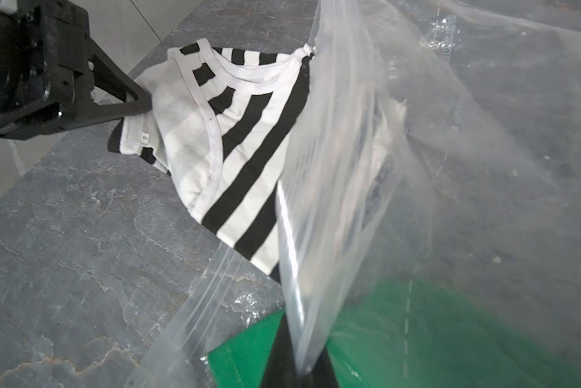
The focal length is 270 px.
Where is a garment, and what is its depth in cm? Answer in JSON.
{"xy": [229, 97], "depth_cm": 28.8}
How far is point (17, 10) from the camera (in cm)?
15.1
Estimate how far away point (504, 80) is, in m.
0.246
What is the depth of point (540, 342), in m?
0.167
